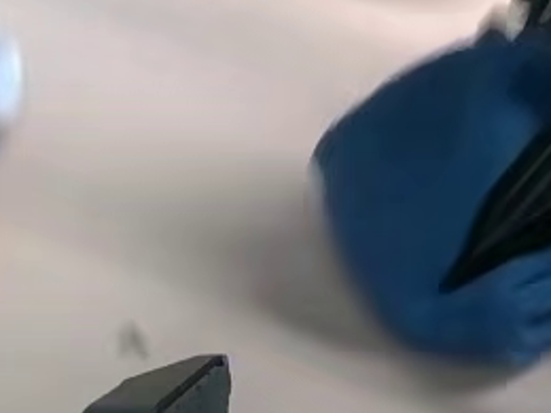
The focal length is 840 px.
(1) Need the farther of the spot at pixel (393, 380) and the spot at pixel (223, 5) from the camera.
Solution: the spot at pixel (223, 5)
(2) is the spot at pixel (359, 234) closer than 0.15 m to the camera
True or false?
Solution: false
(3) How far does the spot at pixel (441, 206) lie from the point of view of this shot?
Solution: 0.200 m
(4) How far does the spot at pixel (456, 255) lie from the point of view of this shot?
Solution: 0.198 m
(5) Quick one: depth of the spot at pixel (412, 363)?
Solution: 0.197 m
